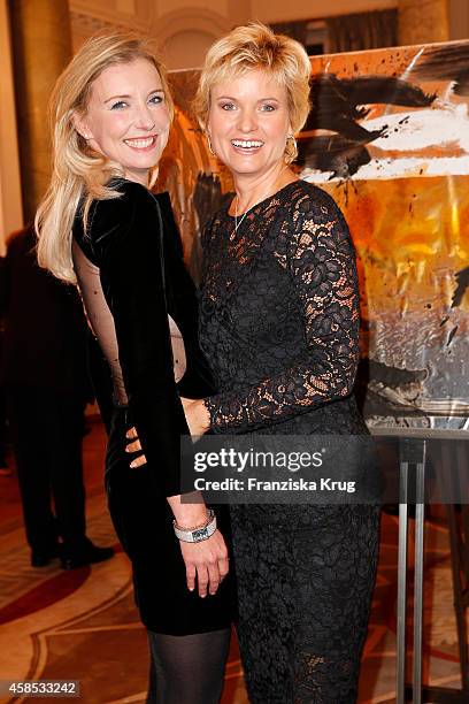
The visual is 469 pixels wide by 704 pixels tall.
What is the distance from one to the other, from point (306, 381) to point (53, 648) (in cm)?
217

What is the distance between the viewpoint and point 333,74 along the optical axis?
2748 mm

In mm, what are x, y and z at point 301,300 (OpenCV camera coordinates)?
(130, -99, 1671)

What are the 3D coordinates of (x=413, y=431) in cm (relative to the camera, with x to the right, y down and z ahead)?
(56, 25, 270)

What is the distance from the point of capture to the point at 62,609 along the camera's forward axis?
3.78 meters

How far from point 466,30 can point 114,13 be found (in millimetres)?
4003

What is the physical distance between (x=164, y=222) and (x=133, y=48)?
35cm

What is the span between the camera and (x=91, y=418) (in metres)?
8.61

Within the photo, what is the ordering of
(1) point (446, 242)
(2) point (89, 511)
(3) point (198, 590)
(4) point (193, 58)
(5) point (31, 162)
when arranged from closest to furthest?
1. (3) point (198, 590)
2. (1) point (446, 242)
3. (2) point (89, 511)
4. (5) point (31, 162)
5. (4) point (193, 58)

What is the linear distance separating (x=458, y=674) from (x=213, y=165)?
78.7 inches

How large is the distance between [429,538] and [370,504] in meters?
3.01

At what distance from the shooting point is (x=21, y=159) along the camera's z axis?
791 centimetres

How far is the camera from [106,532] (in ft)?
16.0

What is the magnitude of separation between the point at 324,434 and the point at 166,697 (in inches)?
23.6

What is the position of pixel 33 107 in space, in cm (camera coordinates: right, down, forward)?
(-180, -219, 778)

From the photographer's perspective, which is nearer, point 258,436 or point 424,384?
point 258,436

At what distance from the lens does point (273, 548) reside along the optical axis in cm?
181

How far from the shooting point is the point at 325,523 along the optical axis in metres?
1.75

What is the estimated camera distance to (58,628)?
3.54m

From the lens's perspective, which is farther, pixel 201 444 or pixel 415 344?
pixel 415 344

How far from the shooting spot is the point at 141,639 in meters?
3.40

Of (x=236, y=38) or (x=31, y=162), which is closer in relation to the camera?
(x=236, y=38)

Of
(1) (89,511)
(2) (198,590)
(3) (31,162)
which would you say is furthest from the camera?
(3) (31,162)
